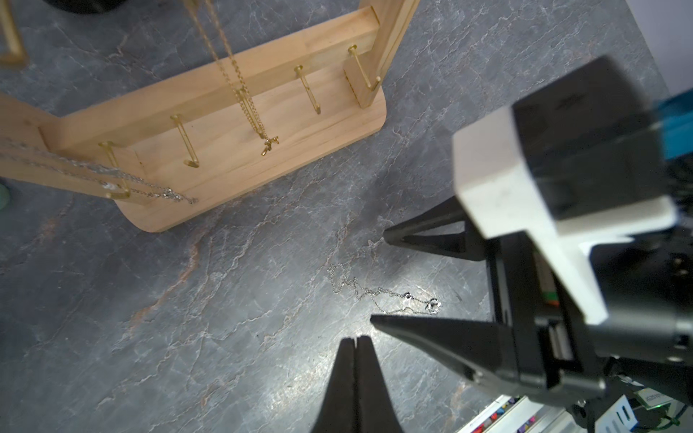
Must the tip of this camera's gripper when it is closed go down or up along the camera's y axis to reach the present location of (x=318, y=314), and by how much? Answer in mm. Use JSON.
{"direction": "down", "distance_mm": 40}

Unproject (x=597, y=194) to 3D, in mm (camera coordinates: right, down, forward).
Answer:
(61, -4, 60)

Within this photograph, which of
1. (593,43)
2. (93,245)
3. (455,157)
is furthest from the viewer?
(593,43)

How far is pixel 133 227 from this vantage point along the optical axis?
212mm

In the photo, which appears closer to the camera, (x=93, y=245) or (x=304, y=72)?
(x=304, y=72)

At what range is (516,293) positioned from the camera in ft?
0.36

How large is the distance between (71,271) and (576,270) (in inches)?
13.04

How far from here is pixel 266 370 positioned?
221 millimetres

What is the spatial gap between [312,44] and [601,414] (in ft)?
1.46

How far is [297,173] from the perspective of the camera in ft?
0.78

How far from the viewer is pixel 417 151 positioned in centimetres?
26.1

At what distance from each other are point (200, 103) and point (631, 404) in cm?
52.7

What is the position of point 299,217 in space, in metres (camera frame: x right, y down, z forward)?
(-0.049, 0.004, 0.236)

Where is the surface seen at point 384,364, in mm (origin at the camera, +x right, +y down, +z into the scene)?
(34, 139, 238)

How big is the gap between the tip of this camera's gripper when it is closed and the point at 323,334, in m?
0.15

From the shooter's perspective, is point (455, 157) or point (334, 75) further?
point (334, 75)

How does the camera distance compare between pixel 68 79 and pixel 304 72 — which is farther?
pixel 68 79

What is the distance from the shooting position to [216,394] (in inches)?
8.36

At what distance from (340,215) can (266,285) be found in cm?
9.2

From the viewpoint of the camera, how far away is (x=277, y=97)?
0.23m

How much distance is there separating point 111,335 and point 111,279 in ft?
0.14

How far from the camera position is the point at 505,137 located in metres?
0.07

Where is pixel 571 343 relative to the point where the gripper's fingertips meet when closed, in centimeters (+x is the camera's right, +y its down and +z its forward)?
(8.9, -0.1, 0.3)

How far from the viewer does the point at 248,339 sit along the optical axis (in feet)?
0.72

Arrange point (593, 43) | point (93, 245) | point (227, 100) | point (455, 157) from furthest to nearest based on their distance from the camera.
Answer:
point (593, 43)
point (93, 245)
point (227, 100)
point (455, 157)

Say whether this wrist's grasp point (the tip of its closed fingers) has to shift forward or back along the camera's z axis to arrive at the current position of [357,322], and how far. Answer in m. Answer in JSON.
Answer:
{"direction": "forward", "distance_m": 0.142}

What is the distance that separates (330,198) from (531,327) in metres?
0.18
